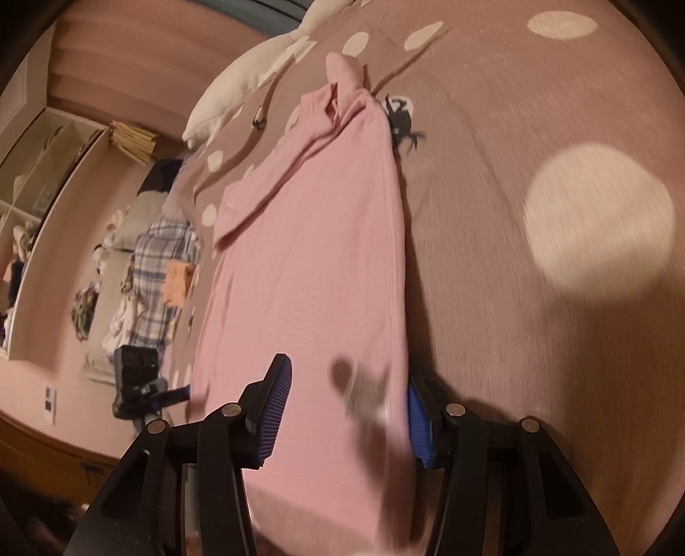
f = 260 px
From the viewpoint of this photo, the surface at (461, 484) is 4.6 centimetres away.
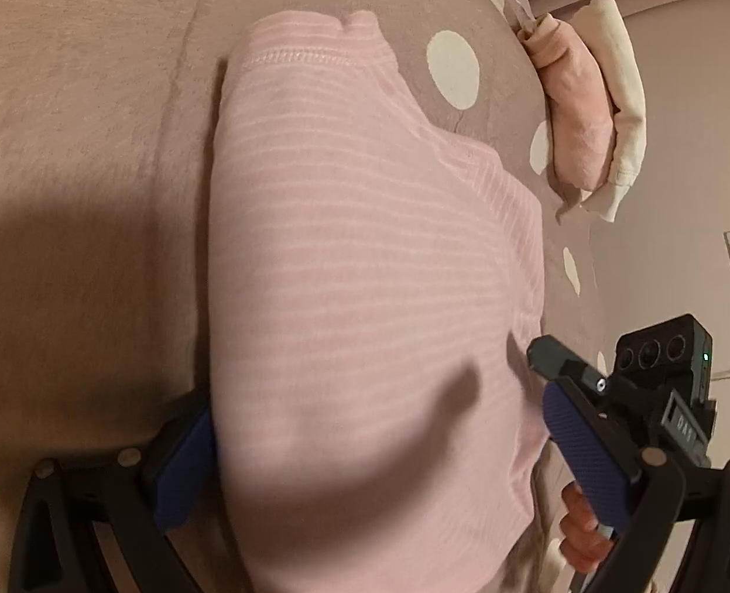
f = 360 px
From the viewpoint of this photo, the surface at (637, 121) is 29.3 centimetres away.
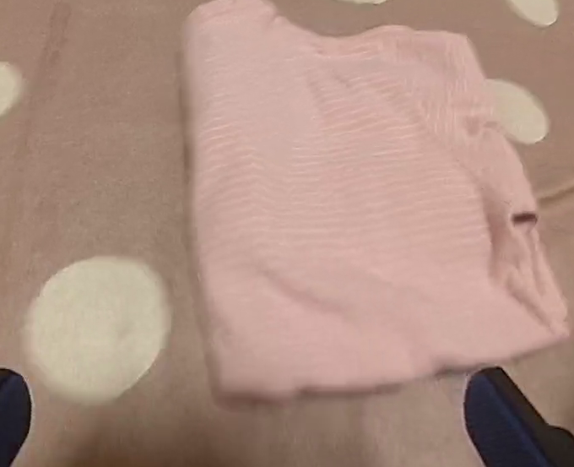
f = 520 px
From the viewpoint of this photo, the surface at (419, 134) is 30.4 centimetres away.
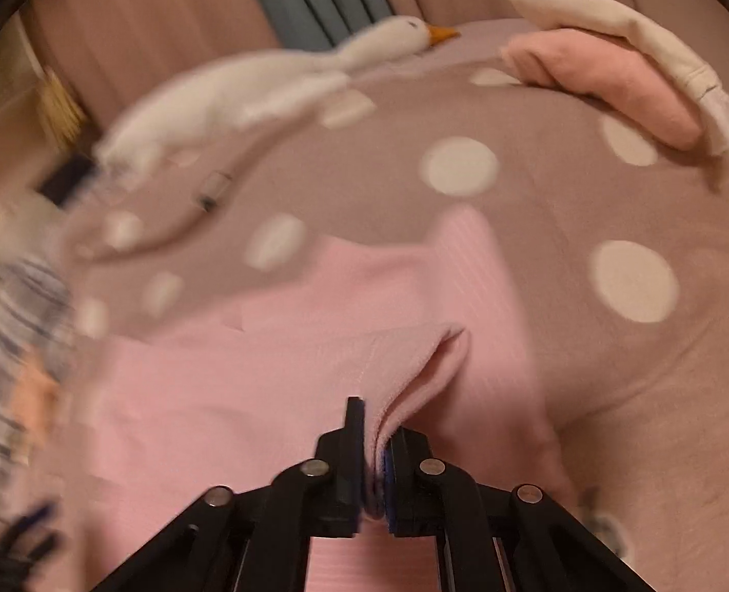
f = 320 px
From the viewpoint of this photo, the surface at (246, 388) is 18.9 centimetres away.
